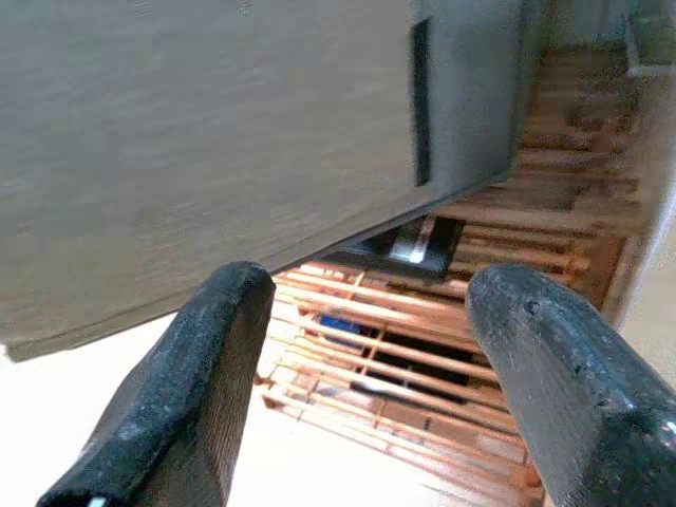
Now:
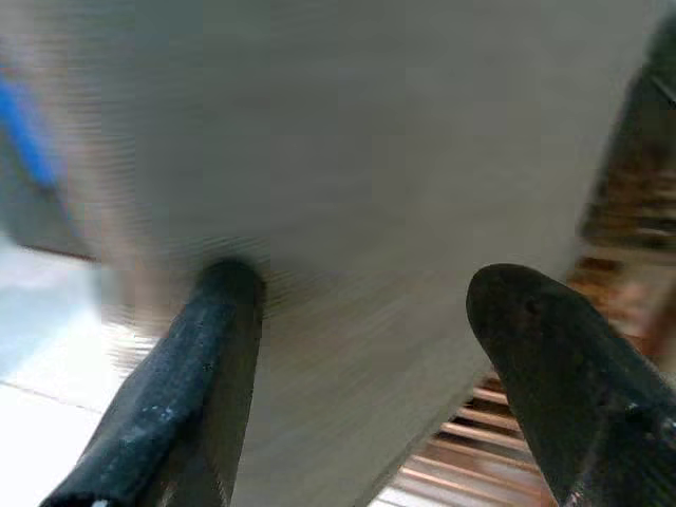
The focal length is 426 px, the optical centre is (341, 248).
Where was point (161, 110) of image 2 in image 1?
out of view
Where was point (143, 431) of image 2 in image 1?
on the gripper
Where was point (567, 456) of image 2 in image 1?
on the gripper
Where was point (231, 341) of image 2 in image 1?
on the gripper
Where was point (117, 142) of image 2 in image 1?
out of view
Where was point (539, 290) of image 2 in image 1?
on the gripper
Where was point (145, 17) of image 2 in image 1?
out of view
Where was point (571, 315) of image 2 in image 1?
on the gripper
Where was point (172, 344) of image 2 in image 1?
on the gripper
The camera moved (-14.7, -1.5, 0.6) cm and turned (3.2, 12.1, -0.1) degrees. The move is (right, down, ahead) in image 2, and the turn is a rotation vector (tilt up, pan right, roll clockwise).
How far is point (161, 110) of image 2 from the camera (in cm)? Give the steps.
Match in image 1: out of view, so can't triangulate
Depth by eye ≈ 7.8 cm
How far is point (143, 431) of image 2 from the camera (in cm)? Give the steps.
Match in image 1: it moves with the camera, so can't triangulate
Depth by eye ≈ 5.3 cm
